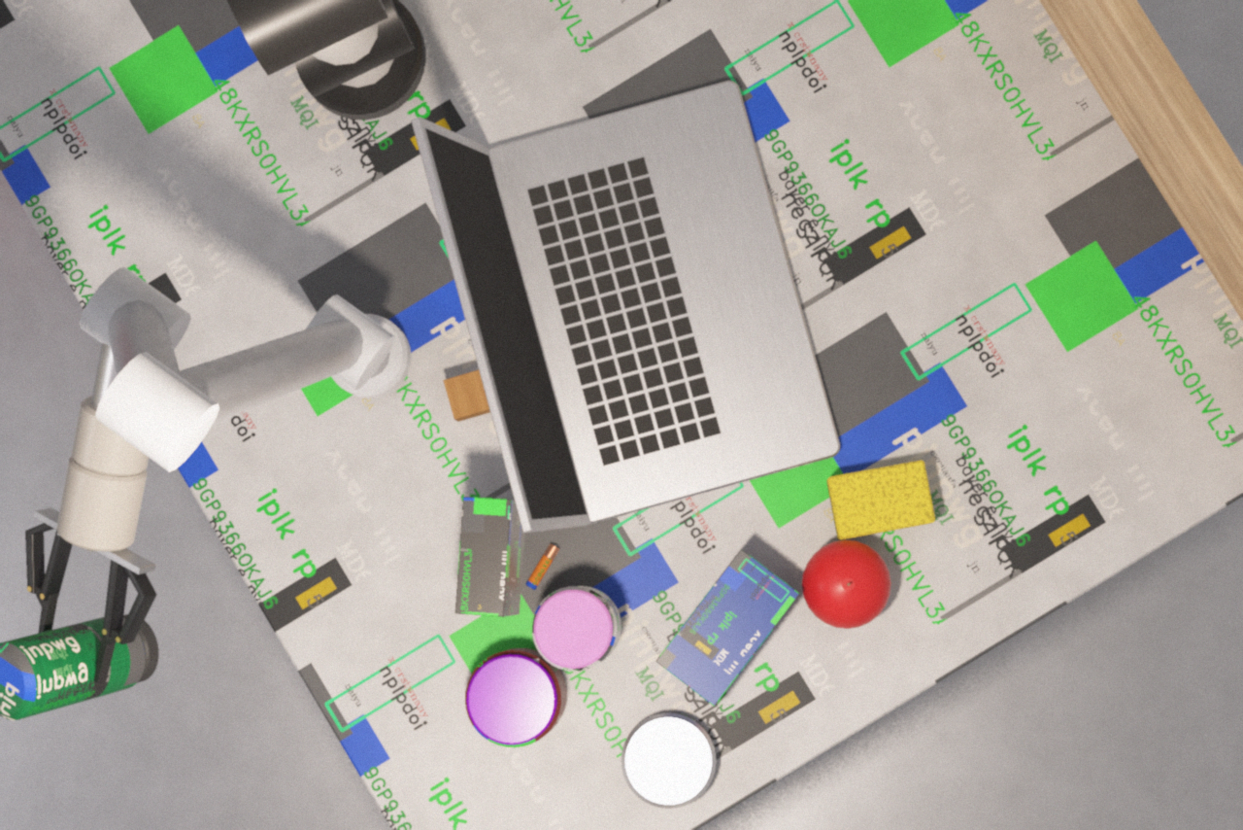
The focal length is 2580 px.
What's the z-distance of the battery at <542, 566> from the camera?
Around 2.34 metres.
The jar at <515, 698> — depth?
Around 2.24 metres.
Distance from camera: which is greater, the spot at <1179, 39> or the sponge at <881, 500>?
The spot at <1179, 39>.
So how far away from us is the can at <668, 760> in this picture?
Around 2.30 metres.
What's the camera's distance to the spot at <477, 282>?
Around 2.18 metres.
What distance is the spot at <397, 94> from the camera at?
Around 2.35 metres.
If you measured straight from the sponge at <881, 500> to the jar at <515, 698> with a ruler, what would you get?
Around 0.37 metres.
